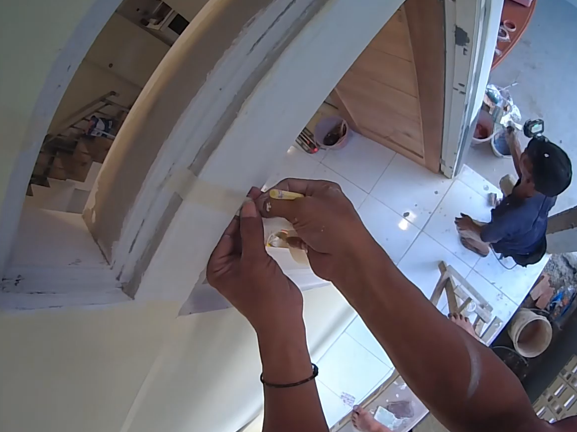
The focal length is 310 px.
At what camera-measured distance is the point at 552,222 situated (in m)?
1.51

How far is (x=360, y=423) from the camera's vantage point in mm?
1072

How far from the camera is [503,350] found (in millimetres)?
1988

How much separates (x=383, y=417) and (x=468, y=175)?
74.32 inches

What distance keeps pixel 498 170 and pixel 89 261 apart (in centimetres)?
271.9

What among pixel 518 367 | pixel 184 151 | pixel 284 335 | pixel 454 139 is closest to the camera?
pixel 184 151

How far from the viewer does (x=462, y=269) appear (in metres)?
1.95

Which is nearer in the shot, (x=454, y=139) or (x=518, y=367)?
(x=454, y=139)

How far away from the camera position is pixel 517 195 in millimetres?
969

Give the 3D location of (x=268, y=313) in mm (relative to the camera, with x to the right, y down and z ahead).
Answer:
(-20, 92, 281)

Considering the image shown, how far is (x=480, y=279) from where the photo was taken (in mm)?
1919

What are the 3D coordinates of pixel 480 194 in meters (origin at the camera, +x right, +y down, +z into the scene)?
(1.450, -0.183, 2.001)

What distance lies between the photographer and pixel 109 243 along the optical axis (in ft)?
0.82

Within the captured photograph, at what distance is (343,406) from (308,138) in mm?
2395

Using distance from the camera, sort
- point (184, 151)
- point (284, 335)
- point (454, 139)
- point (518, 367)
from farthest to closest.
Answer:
point (518, 367) → point (454, 139) → point (284, 335) → point (184, 151)

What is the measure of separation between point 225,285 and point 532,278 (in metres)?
2.44

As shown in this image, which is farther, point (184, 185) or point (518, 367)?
point (518, 367)

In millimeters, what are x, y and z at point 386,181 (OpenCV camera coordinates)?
(781, -281, 2364)

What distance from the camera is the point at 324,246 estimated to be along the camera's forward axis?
0.28 metres

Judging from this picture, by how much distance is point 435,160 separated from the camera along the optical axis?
1.94 meters

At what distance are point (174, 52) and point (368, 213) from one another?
7.554 ft

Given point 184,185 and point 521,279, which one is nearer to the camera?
point 184,185

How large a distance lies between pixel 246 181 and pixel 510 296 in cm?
243.3
